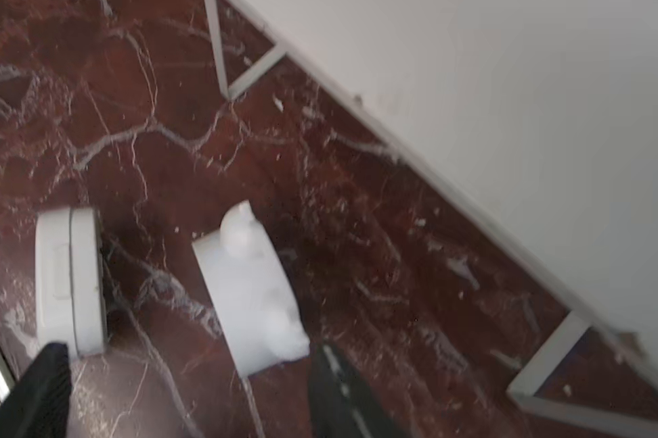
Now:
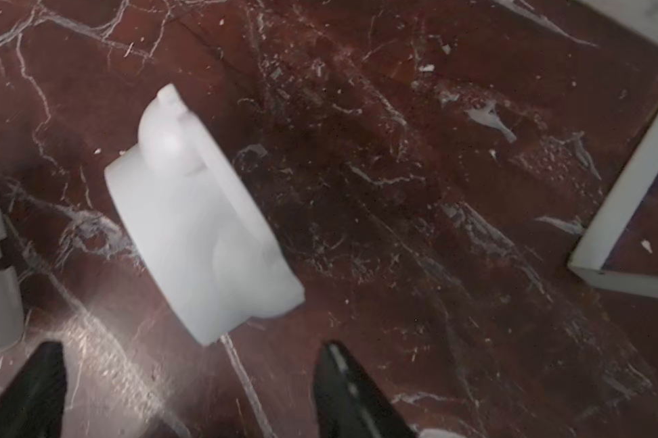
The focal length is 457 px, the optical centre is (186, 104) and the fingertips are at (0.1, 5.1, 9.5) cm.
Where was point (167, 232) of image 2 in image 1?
[233, 295]
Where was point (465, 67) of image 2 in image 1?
[448, 227]
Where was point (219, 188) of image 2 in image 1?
[272, 273]
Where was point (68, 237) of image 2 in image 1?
[146, 287]
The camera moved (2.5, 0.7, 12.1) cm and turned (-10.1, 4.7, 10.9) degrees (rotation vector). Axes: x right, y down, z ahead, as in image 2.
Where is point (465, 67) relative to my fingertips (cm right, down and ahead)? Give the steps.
Match in image 1: (448, 227)
Lens distortion: small
Corrected for the turn = (448, 227) rotated by (10.1, -4.7, -10.9) degrees = (405, 96)
Shift in x = 405 - 465 = -60 px
Pixels from centre = 405 - 186 = 219 px
Depth = (focal length × move right - pixels from centre × move ahead) / shift = (457 × 2.5 - 219 × 12.1) / (-60) = (1142.5 - 2649.9) / (-60) = -1507.4 / (-60) = 25.1 cm
Right of the camera = (x - centre x) × depth / focal length = (465 - 186) × 25.1 / 457 = 15.3 cm
Down from the camera = (y - centre y) × depth / focal length = (67 - 104) × 25.1 / 457 = -2.0 cm
From the fingertips = (right, down, depth) - fingertips = (15.3, -2.0, 25.1) - (0.1, 5.1, 9.5) = (15.2, -7.1, 15.6) cm
Is that point where the fingertips would close? no
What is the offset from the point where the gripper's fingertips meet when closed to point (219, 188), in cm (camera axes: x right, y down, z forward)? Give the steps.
Match in image 1: (272, 273)
Lens distortion: small, but non-square pixels can throw off triangulation
Estimated depth ≈ 15.8 cm
Right of the camera ≈ 1.2 cm
Down from the camera ≈ 2.7 cm
From the fingertips = (right, down, depth) - fingertips = (1.2, 2.7, 15.8) - (0.1, 5.1, 9.5) = (1.1, -2.4, 6.3) cm
Is that point where the fingertips would close? no
